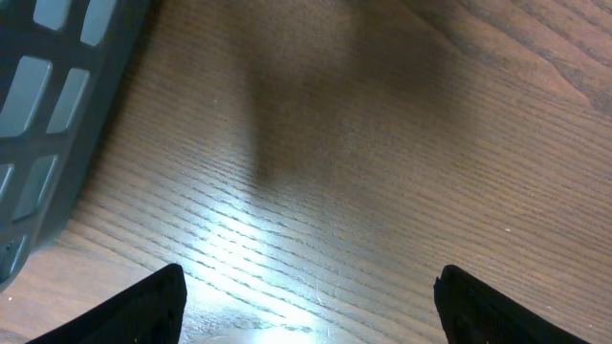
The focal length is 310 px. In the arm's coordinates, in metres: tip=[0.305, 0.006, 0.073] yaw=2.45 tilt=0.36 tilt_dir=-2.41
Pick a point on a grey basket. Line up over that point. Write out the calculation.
Grey basket: at (67, 37)
Where the gripper would land: (297, 216)
Error right in the image ≈ -0.086 m
Error up in the image ≈ 0.081 m
Image right, in the arm's axes = (cos(yaw), sin(yaw)) = (cos(2.45), sin(2.45)) = (-0.770, 0.638)
Image up, in the arm's axes = (-sin(yaw), cos(yaw)) = (-0.638, -0.770)
Move = error right * image right + error up * image up = -0.086 * (-0.770, 0.638) + 0.081 * (-0.638, -0.770) = (0.015, -0.117) m
Goal = tip + move = (0.305, 0.006) + (0.015, -0.117) = (0.320, -0.111) m
Length of the move = sqrt(0.015^2 + (-0.117)^2) = 0.118 m
Lined up already (within 0.02 m)? 0.118 >= 0.02, so no
